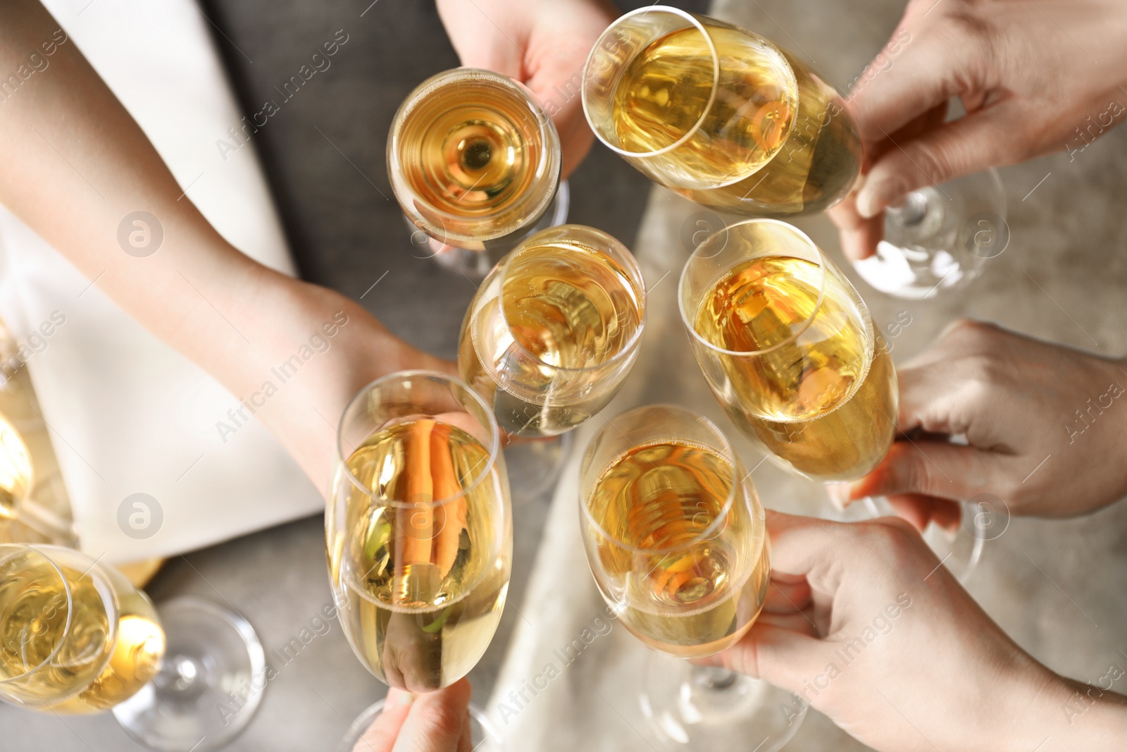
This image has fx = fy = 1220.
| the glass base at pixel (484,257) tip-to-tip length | 6.5cm. |
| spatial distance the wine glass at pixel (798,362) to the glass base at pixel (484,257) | 18.2cm. |
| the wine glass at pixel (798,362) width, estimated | 6.0cm. |
